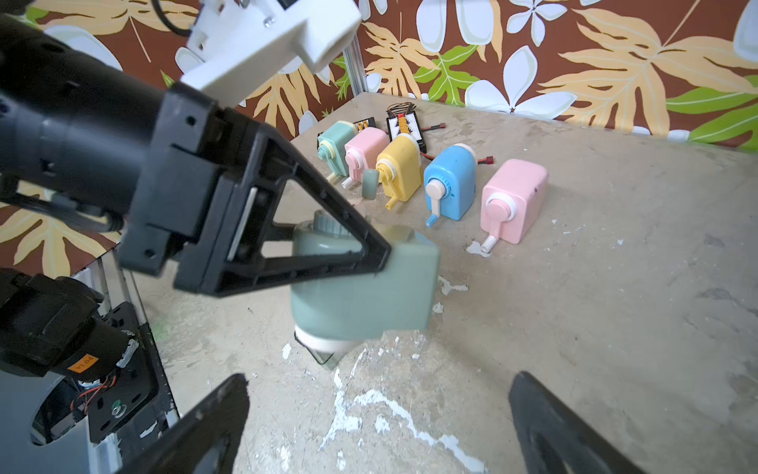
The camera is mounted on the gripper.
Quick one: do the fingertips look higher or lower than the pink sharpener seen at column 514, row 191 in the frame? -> Lower
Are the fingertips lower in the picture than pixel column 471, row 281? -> Yes
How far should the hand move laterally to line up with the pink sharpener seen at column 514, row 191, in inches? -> Right: 6.1 inches
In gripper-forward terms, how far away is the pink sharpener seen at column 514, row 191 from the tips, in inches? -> ~9.1 inches
